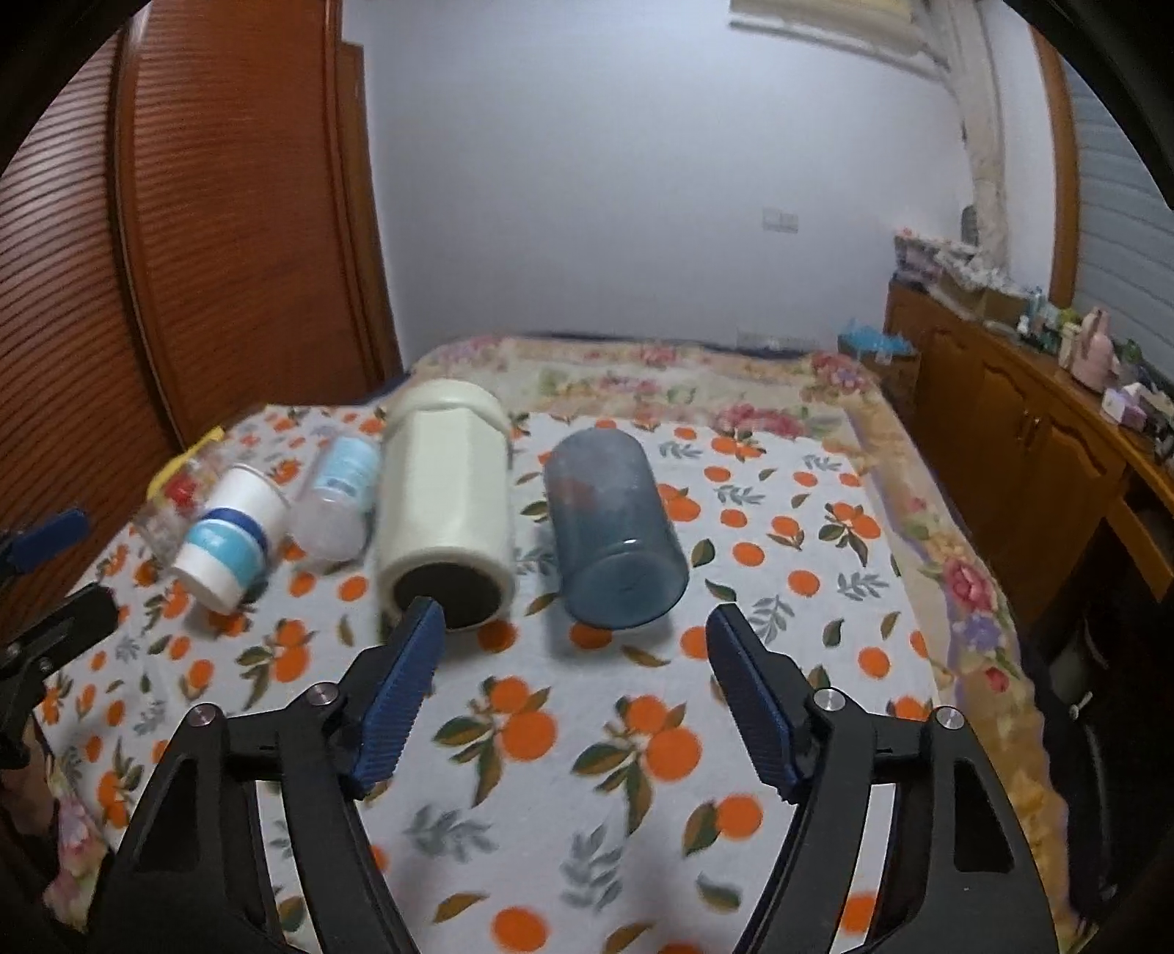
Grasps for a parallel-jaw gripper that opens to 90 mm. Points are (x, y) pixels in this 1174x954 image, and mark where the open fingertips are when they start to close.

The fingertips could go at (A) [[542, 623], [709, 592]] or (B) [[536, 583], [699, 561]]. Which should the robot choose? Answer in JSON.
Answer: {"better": "B", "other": "slips"}

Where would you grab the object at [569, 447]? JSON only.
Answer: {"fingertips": [[531, 534], [674, 517]]}

